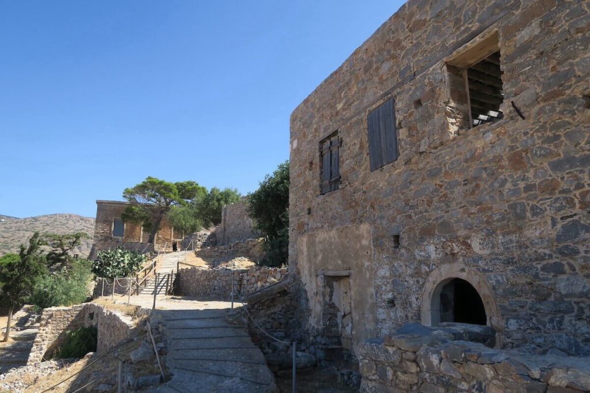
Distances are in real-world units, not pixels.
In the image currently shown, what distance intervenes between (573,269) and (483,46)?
3.34 meters

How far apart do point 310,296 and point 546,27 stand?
677 centimetres

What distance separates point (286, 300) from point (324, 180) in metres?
3.17

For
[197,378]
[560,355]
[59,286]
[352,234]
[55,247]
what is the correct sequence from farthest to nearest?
[55,247] → [59,286] → [352,234] → [197,378] → [560,355]

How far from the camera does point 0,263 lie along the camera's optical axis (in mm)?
21812

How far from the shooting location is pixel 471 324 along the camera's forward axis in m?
5.23

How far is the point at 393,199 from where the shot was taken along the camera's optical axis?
23.0 feet

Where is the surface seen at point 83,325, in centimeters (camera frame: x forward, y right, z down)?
(1800, -956, 584)

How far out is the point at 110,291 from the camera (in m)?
21.6

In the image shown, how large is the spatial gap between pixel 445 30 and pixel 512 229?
3.31 metres

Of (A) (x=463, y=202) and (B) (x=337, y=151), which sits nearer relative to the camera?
(A) (x=463, y=202)

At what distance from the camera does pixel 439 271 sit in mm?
5863

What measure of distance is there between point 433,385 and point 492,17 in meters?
4.80

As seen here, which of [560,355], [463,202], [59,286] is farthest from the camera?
[59,286]

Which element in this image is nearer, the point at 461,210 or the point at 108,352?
the point at 461,210

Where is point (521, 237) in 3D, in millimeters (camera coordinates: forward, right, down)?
(4797, 2727, 493)

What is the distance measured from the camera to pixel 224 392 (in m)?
6.25

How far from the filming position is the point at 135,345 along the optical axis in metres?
9.02

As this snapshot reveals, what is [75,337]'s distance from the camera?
16.6m

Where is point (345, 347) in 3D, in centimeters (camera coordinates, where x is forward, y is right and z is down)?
(823, 104, 312)

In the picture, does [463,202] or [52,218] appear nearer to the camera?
[463,202]

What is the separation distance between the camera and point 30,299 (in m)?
21.6

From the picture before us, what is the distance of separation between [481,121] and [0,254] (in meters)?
52.7
